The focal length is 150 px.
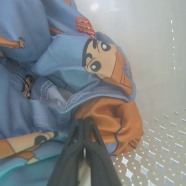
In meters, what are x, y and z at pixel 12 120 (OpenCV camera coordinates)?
(-0.047, 0.016, 0.087)

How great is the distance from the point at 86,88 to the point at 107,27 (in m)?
0.092

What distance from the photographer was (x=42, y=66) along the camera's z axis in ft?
0.348

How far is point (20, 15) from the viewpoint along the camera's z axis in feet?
0.323

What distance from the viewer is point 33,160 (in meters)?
0.076

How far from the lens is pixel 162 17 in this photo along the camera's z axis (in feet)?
0.521

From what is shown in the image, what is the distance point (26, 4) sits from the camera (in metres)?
0.101

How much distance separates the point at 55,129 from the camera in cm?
9.2

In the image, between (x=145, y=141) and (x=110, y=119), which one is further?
(x=145, y=141)

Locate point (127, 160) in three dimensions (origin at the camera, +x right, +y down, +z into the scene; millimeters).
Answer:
(27, 55, 125)

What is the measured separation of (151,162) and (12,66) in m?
0.126

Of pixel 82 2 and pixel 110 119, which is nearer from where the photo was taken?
pixel 110 119

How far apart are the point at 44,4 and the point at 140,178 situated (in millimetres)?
150

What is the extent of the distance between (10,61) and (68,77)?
45 mm

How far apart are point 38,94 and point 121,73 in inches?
2.31

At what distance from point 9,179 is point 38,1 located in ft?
0.375

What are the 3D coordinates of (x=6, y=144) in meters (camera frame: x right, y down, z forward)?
(-0.043, 0.026, 0.075)

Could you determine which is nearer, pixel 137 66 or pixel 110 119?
pixel 110 119

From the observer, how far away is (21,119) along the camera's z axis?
0.291 ft

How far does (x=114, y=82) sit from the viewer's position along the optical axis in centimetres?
10.0

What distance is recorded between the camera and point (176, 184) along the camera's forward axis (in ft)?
0.315
